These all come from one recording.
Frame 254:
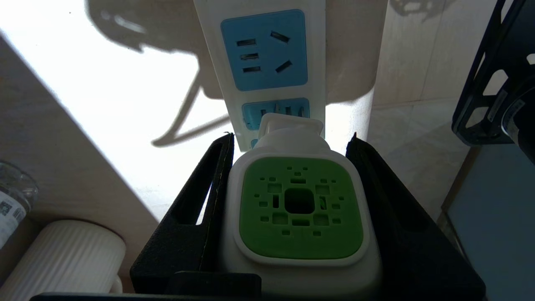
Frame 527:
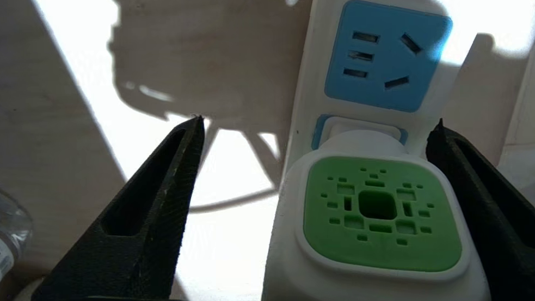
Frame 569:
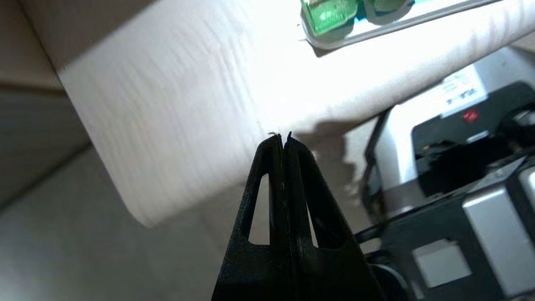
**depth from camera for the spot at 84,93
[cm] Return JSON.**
{"value_cm": 36.0}

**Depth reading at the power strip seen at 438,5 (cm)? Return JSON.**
{"value_cm": 26.1}

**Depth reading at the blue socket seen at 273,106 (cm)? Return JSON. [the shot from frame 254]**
{"value_cm": 13.8}

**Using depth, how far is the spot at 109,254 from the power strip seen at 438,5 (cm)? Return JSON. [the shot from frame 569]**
{"value_cm": 135.5}

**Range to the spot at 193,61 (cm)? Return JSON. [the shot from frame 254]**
{"value_cm": 15.5}

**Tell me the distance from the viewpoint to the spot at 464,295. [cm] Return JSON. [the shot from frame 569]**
{"value_cm": 42.3}

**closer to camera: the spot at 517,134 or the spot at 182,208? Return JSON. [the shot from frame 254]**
{"value": "spot at 182,208"}

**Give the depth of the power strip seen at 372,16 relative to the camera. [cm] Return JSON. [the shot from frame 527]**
{"value_cm": 10.5}

